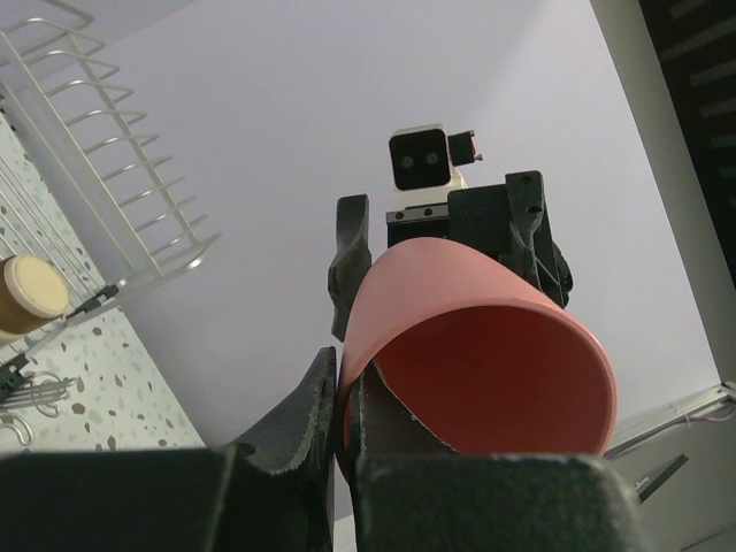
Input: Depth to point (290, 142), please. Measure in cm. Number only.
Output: 75.8
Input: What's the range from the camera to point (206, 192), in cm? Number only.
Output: 76.6
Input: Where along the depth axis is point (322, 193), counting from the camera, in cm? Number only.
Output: 77.4
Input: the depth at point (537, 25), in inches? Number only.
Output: 29.1
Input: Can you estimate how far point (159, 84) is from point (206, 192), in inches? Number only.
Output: 7.5
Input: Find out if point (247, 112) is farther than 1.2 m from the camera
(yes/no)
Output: no
